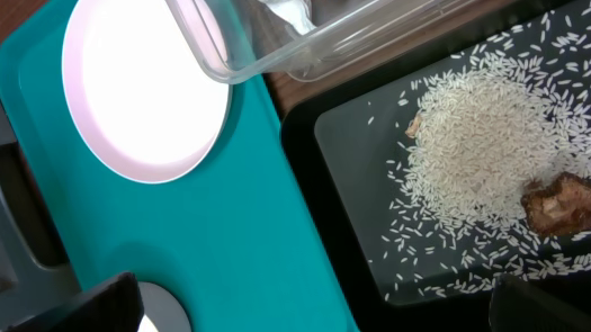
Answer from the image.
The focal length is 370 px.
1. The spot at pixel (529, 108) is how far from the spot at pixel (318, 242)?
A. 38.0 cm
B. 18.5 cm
B.
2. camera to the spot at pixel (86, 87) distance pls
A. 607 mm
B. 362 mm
B.
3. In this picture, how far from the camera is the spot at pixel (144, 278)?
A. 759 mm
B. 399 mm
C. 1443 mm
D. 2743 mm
B.
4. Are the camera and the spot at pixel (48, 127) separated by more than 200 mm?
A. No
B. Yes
B.
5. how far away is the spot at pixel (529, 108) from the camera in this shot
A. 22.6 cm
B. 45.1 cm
A.
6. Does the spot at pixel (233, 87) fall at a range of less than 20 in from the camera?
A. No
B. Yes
B.
